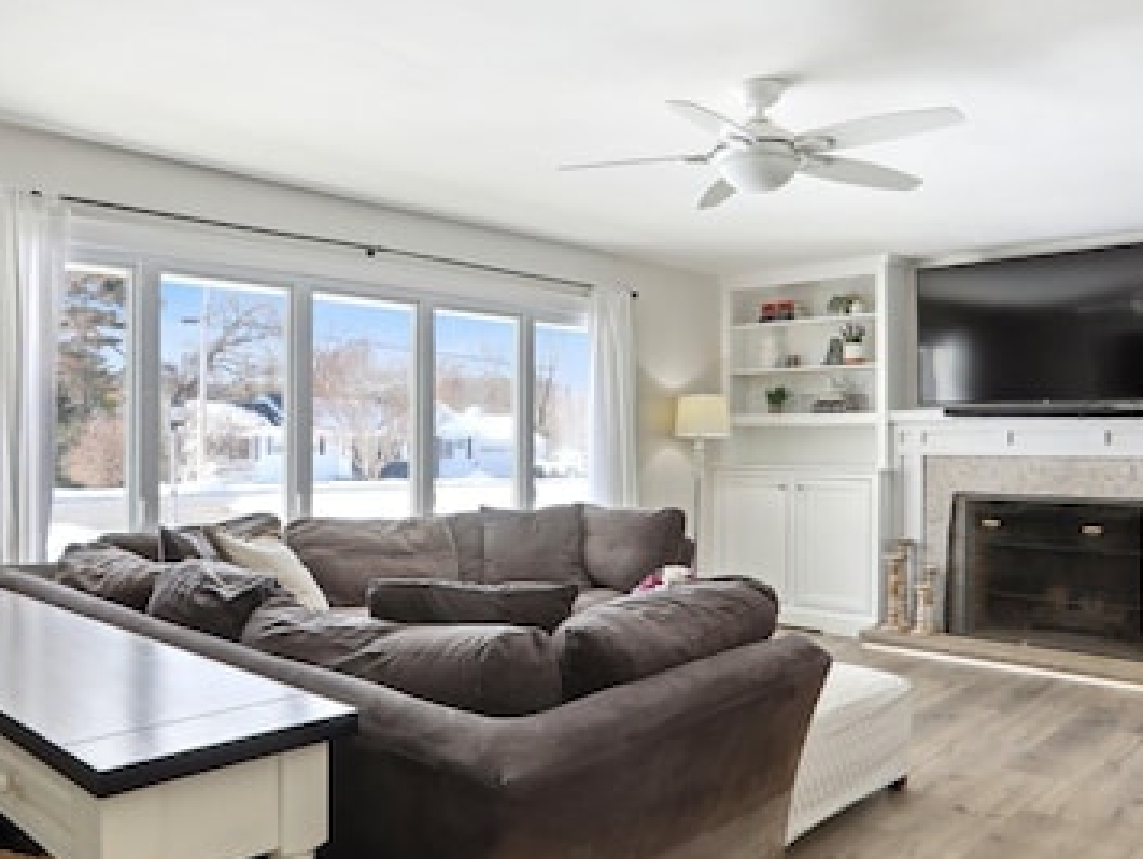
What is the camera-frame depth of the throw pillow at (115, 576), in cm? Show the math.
Opposite edges: (60, 555), (154, 589)
Actual size across the line of sight ≈ 28.6 cm
Size in pixels = √((154 − 60)² + (589 − 555)²) = 100 px
Focal length ≈ 990 px
Distance from the camera = focal length × actual size / size in pixels = 990 × 28.6 / 100 = 283.1 cm
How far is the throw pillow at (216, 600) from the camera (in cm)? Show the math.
Opposite edges: (168, 564), (284, 599)
Actual size across the line of sight ≈ 28.8 cm
Size in pixels = √((284 − 168)² + (599 − 564)²) = 121 px
Distance from the camera = focal length × actual size / size in pixels = 990 × 28.8 / 121 = 235.6 cm
